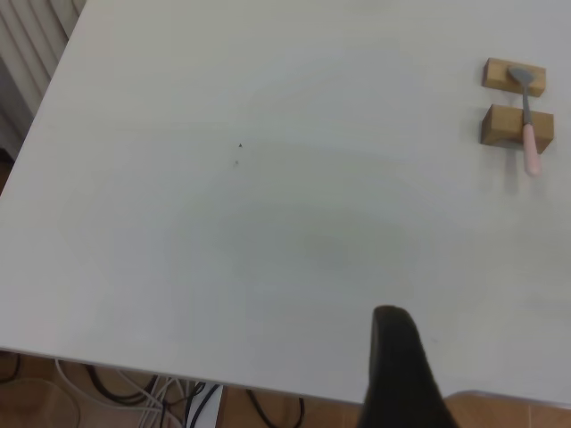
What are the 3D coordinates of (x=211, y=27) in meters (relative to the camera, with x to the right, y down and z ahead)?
(-0.093, -0.225, 0.637)

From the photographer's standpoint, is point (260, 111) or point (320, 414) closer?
point (260, 111)

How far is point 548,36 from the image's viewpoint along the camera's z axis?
0.636m

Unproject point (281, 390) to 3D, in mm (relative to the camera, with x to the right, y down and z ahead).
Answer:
(-8, 141, 456)

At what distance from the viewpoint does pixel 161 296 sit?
1.605 ft

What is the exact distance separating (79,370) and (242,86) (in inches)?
42.91

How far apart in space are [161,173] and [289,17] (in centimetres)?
25.1

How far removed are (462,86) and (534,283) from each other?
0.230m

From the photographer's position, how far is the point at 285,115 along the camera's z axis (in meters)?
0.582

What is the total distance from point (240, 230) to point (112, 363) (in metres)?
0.161

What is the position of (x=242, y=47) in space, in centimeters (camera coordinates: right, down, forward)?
(-5.6, -19.7, 62.3)

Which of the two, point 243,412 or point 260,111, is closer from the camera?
point 260,111

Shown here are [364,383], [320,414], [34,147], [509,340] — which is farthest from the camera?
[320,414]

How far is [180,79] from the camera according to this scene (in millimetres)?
601

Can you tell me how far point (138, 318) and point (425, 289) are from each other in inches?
10.07

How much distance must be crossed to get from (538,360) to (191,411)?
102.1 centimetres

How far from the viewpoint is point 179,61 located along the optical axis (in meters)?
0.613

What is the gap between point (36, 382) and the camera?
54.90 inches

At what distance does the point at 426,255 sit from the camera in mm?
510

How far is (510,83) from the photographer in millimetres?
592

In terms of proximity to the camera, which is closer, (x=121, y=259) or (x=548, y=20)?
(x=121, y=259)

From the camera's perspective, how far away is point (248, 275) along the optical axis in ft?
1.637

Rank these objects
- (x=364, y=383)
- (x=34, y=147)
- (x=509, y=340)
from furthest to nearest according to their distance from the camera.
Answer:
(x=34, y=147) → (x=509, y=340) → (x=364, y=383)
